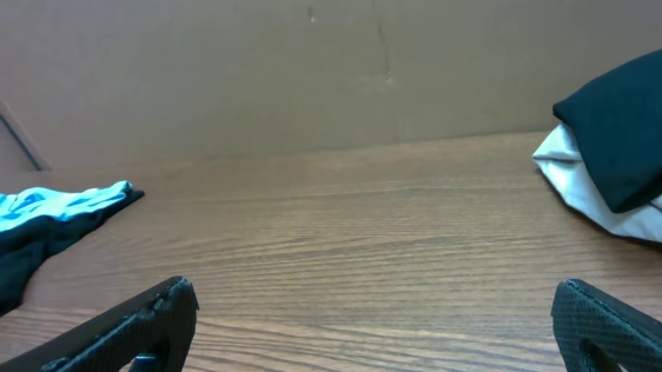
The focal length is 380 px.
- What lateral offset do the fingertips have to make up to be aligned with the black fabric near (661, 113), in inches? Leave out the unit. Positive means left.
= -8.8
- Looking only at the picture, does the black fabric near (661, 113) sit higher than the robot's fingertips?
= yes
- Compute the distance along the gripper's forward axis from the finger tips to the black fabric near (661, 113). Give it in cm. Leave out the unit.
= 21.3
